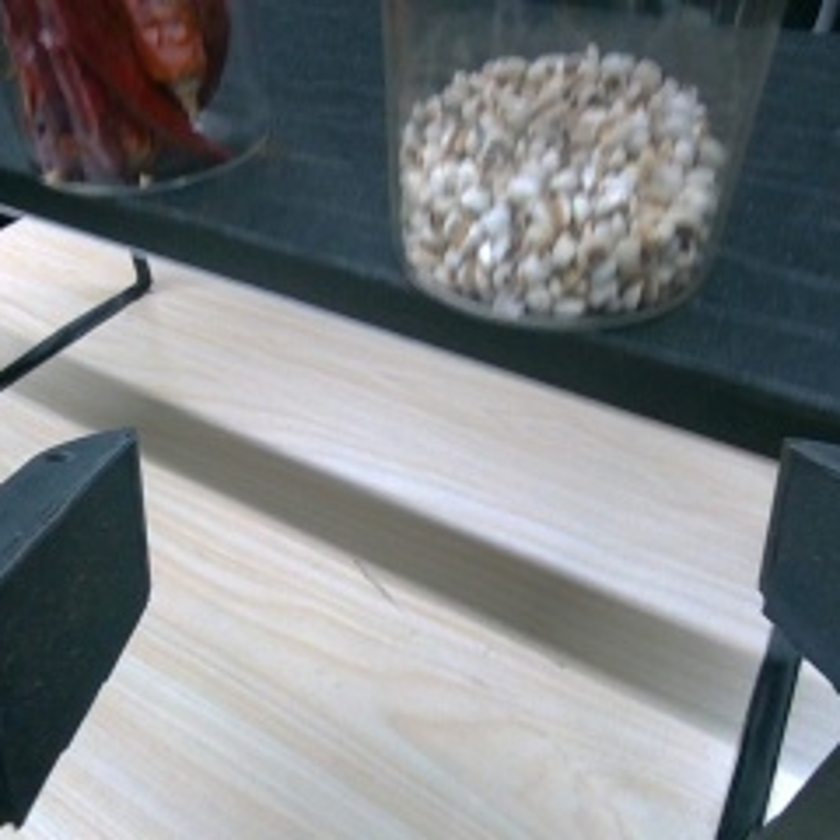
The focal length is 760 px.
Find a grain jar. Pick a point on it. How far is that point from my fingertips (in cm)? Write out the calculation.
Where the fingertips would meet: pixel (444, 463), depth: about 11.2 cm
Grain jar: pixel (561, 176), depth: about 12.1 cm
Ahead = object depth - fingertip depth = 12.1 - 11.2 = 0.9 cm
Right of the fingertips: about 1.9 cm
Down from the fingertips: about -4.5 cm
Distance = sqrt(ahead^2 + right^2 + down^2) = sqrt(0.9^2 + 1.9^2 + (-4.5)^2) = 5.0 cm
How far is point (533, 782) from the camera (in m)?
0.288
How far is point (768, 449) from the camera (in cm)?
12.7
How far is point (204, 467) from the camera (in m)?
0.417
